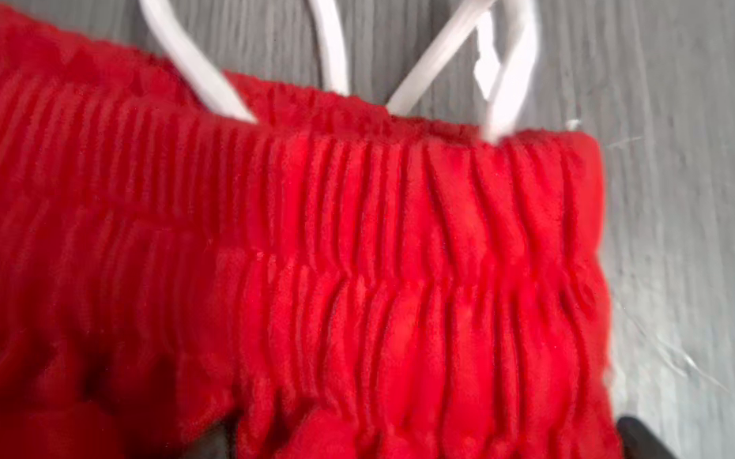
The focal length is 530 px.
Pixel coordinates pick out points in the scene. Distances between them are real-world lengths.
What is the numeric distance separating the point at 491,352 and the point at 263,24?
0.084 m

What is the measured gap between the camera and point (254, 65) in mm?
118

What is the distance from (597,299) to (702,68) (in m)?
0.071

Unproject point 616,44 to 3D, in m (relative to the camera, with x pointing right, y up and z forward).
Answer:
(0.059, 0.041, 0.116)

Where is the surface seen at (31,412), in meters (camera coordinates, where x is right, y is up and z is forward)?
(-0.056, -0.028, 0.100)

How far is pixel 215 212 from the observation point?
93 millimetres

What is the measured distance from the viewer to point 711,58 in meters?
0.115

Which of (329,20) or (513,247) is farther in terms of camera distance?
(329,20)

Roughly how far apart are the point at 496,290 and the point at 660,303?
52 mm

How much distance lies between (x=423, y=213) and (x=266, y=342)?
0.101 ft

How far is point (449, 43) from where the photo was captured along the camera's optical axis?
0.113 metres

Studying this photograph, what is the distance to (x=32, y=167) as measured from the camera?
3.85 inches

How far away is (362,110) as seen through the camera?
112 mm

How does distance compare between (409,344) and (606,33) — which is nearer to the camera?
(409,344)

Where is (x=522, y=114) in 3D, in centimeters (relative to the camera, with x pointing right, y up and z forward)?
(3.5, 2.5, 11.5)

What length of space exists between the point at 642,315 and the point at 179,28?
0.113 metres

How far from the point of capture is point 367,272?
0.278 feet

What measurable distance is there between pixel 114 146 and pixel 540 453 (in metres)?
0.083

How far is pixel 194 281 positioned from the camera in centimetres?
9.2

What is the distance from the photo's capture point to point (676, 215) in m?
0.112
